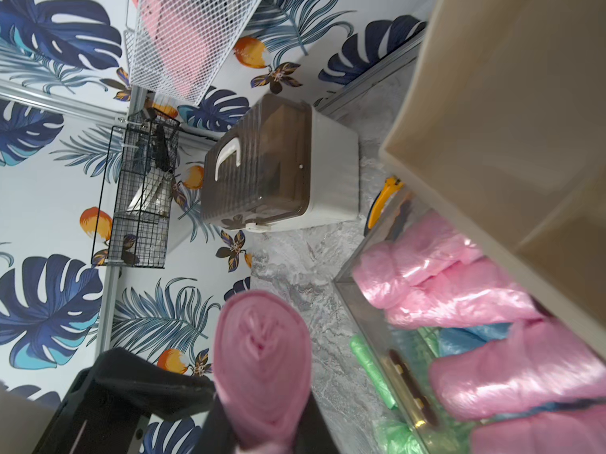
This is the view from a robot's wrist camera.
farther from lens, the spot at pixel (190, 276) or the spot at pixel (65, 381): the spot at pixel (190, 276)
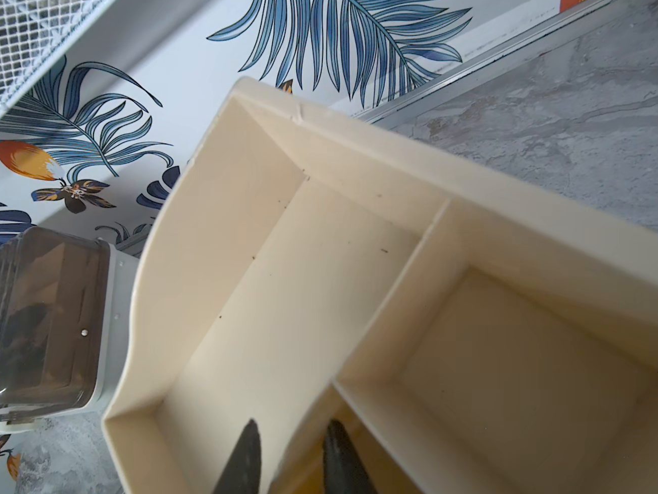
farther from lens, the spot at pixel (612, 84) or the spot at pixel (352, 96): the spot at pixel (352, 96)
